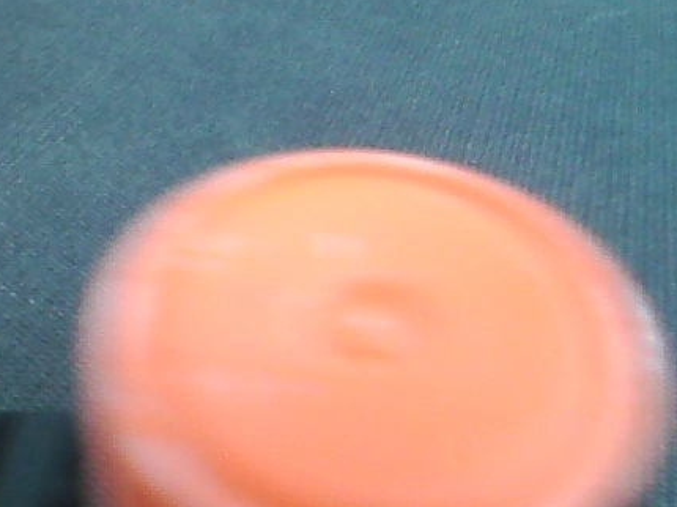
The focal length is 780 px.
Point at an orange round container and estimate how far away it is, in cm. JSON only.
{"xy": [377, 395], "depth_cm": 6.9}
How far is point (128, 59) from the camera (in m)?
0.210
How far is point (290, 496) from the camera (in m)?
0.063
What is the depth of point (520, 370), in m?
0.071
